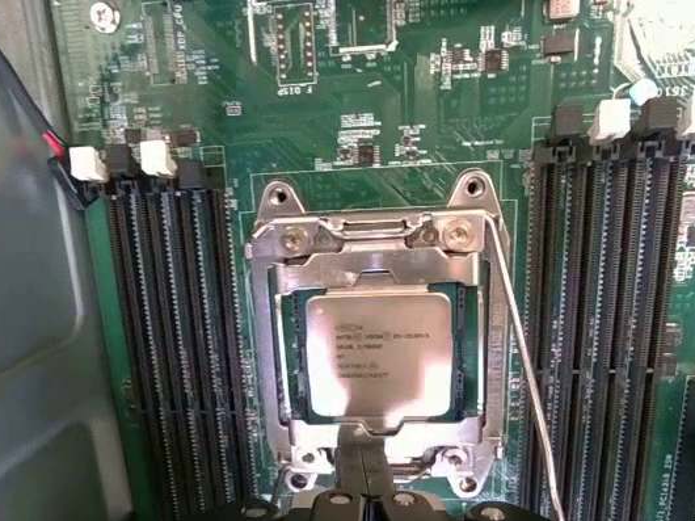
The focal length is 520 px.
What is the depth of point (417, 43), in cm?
13.7
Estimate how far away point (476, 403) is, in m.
0.158
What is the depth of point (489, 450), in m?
0.162
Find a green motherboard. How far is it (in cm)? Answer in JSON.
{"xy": [425, 130], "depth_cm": 14.2}
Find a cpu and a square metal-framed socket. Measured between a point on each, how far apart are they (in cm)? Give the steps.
Cpu: at (379, 356), depth ≈ 15.6 cm
Square metal-framed socket: at (272, 328), depth ≈ 16.2 cm
Difference in the image plane ≈ 3.4 cm
Depth difference = 16.2 - 15.6 = 0.6 cm
Straight-line distance = sqrt(difference in the image plane^2 + depth difference^2) = sqrt(3.4^2 + 0.6^2) = 3.5 cm
